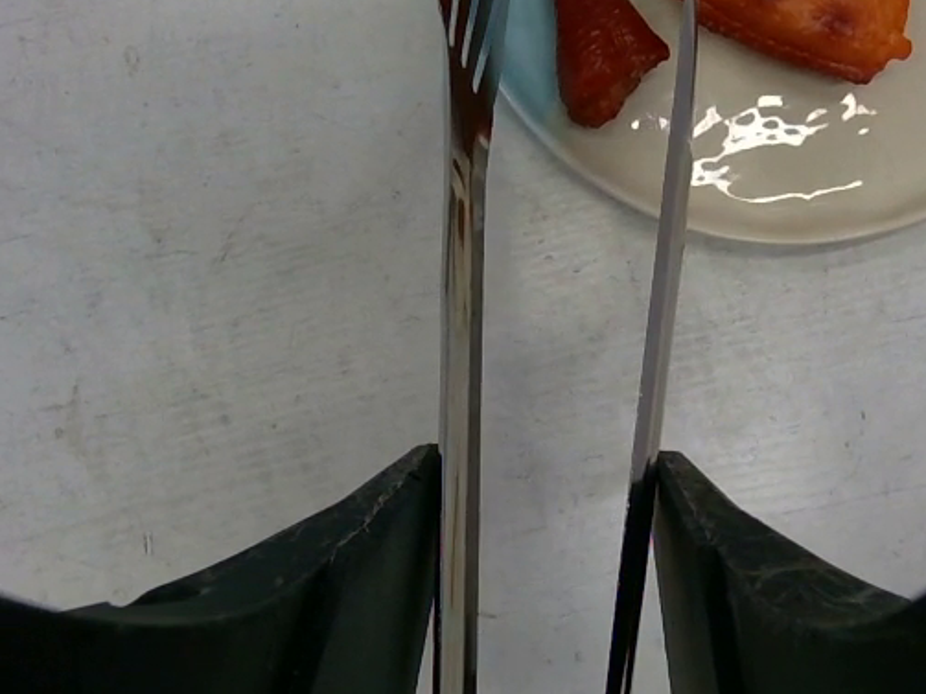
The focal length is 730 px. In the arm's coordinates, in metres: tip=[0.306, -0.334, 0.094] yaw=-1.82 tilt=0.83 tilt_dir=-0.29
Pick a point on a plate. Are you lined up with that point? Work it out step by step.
Plate: pixel (805, 157)
Going straight down, the gripper lands at: (547, 422)
Error right in the picture ≈ 0.076 m
Error up in the picture ≈ 0.081 m
Picture right, in the arm's axes = (cos(yaw), sin(yaw)) = (cos(-1.82), sin(-1.82)) = (-0.247, -0.969)
Picture up, in the arm's axes = (-sin(yaw), cos(yaw)) = (0.969, -0.247)
Move = error right * picture right + error up * picture up = 0.076 * (-0.247, -0.969) + 0.081 * (0.969, -0.247) = (0.060, -0.094) m
New position = tip + move = (0.306, -0.334) + (0.060, -0.094) = (0.366, -0.428) m
Length of the move = sqrt(0.060^2 + (-0.094)^2) = 0.112 m
Lined up (within 0.02 m)? 0.112 >= 0.02, so no
